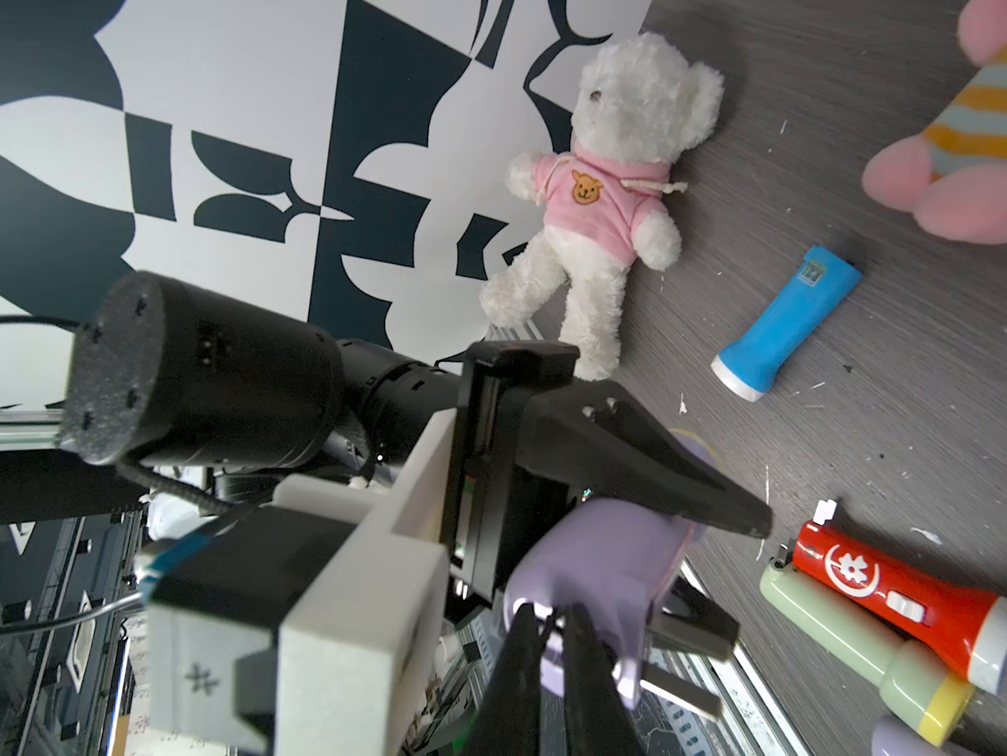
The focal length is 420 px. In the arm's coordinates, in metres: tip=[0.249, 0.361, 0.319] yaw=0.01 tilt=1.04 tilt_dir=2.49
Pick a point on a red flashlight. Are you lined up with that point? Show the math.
Red flashlight: at (972, 625)
Where the gripper would land if lowered vertically: (564, 623)
Gap right in the picture ≈ 0.018 m
Gap up in the picture ≈ -0.058 m
Picture right, in the arm's axes = (cos(yaw), sin(yaw)) = (cos(0.01), sin(0.01)) = (1.000, 0.010)
Picture up, in the arm's axes = (-sin(yaw), cos(yaw)) = (-0.010, 1.000)
Move = gap right × picture right + gap up × picture up = 0.018 × (1.000, 0.010) + (-0.058) × (-0.010, 1.000) = (0.019, -0.058) m
New position = tip + move = (0.249, 0.361) + (0.019, -0.058) = (0.268, 0.303) m
Length of the move = √(0.019² + (-0.058)²) = 0.061 m
Lined up (within 0.02 m)? 0.061 ≥ 0.02, so no
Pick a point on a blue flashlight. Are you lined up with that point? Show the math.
Blue flashlight: at (745, 366)
Where the gripper would land if lowered vertically: (564, 623)
Gap right in the picture ≈ -0.104 m, after correcting for the viewing angle (in raw pixels, the point is right of the landing spot)
Gap up in the picture ≈ 0.086 m
Picture right, in the arm's axes = (cos(yaw), sin(yaw)) = (cos(0.01), sin(0.01)) = (1.000, 0.010)
Picture up, in the arm's axes = (-sin(yaw), cos(yaw)) = (-0.010, 1.000)
Move = gap right × picture right + gap up × picture up = -0.104 × (1.000, 0.010) + 0.086 × (-0.010, 1.000) = (-0.105, 0.085) m
New position = tip + move = (0.249, 0.361) + (-0.105, 0.085) = (0.144, 0.446) m
Length of the move = √((-0.105)² + 0.085²) = 0.135 m
Lined up (within 0.02 m)? 0.135 ≥ 0.02, so no
